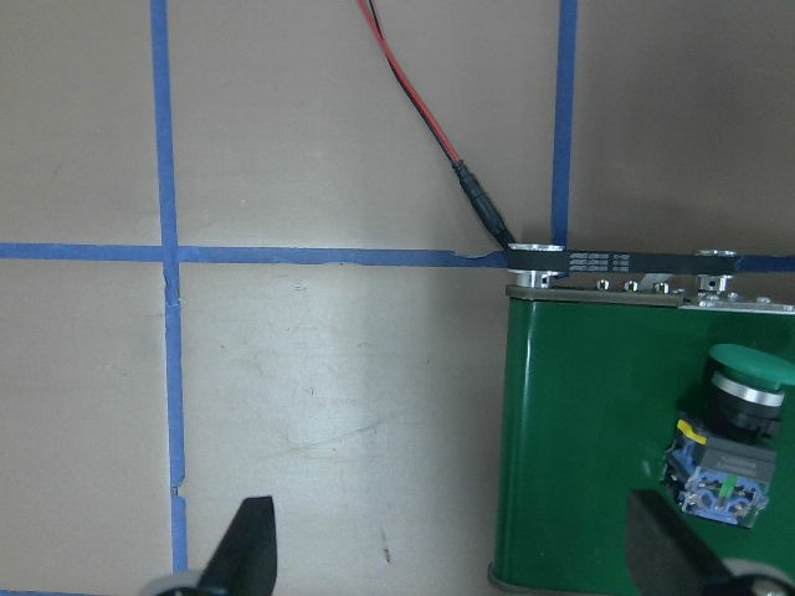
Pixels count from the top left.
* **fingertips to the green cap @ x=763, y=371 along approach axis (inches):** 4.6
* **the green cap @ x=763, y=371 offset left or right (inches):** right 6.3
